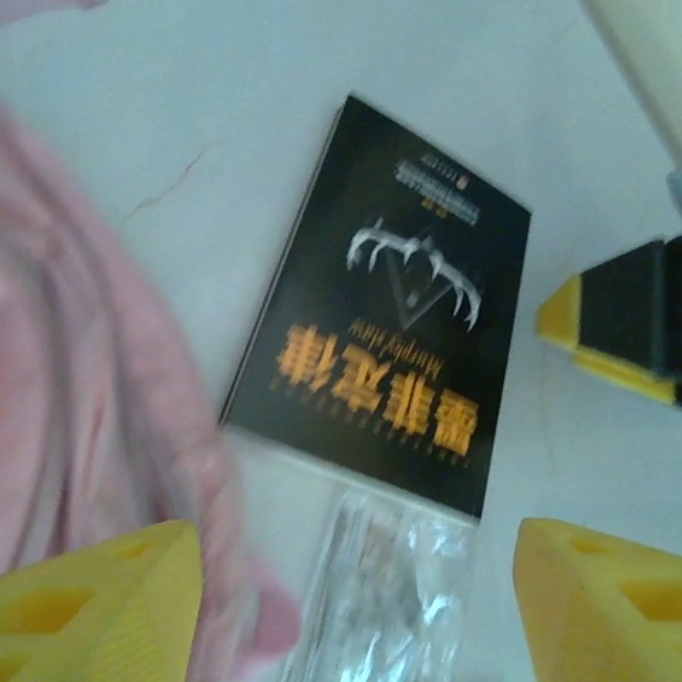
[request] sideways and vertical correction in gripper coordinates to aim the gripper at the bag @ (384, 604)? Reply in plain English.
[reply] Shift 1 cm to the right and 16 cm down.
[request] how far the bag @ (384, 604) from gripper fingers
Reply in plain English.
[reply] Looks like 20 cm.
